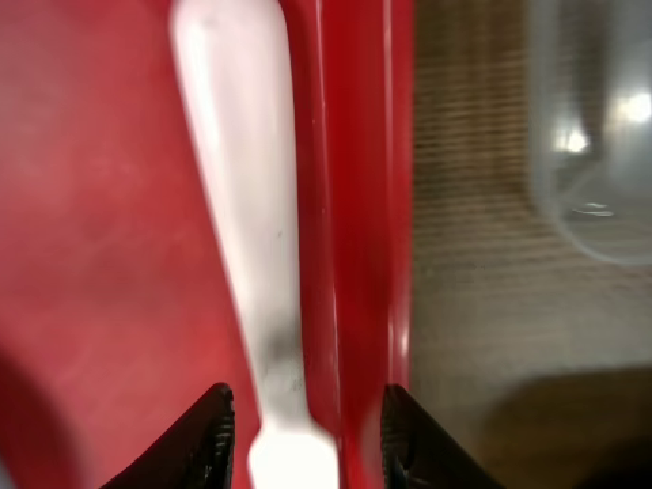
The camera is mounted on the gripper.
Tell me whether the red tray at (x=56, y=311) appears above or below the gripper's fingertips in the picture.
Above
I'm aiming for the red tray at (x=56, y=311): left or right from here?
Left
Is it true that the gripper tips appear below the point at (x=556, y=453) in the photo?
No
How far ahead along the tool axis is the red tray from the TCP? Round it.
Approx. 2 centimetres
